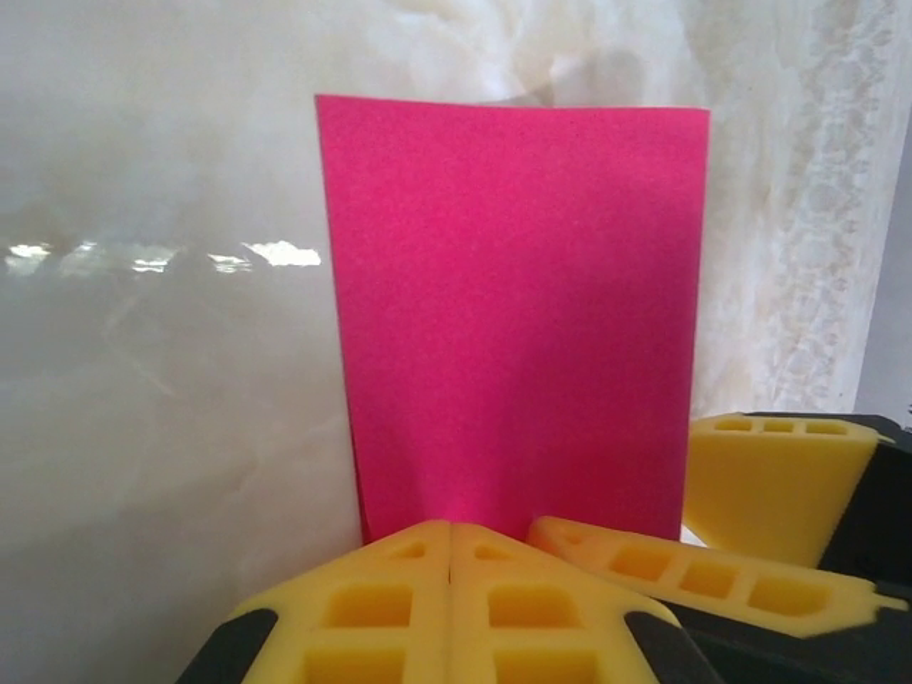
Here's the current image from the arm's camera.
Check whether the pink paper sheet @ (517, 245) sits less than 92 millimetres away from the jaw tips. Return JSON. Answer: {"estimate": true}
